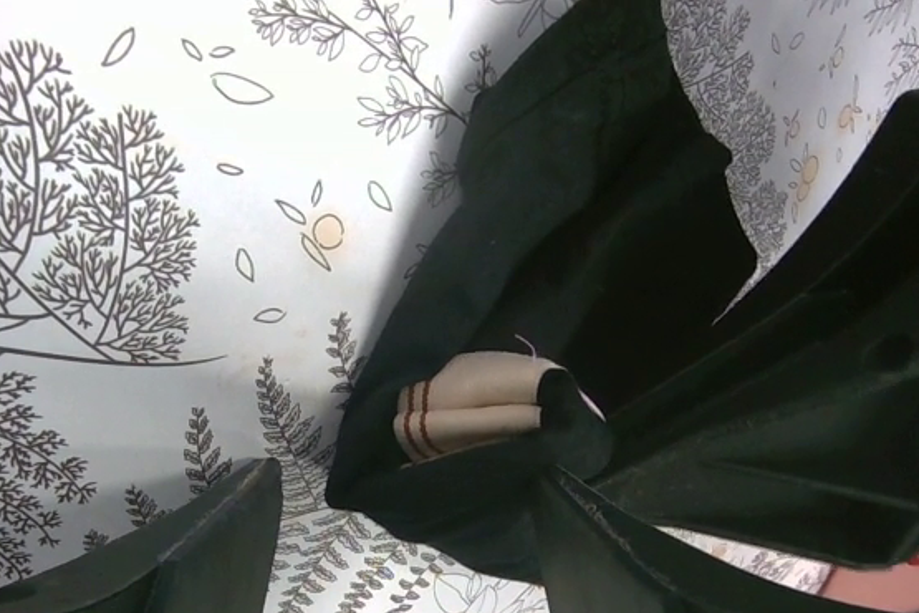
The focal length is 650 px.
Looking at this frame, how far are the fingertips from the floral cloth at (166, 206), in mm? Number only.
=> 75
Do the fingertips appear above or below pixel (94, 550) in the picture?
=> above
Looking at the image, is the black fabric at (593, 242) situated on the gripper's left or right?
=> right
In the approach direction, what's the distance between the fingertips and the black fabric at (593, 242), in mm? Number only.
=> 52
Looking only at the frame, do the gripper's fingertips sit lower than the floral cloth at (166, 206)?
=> yes
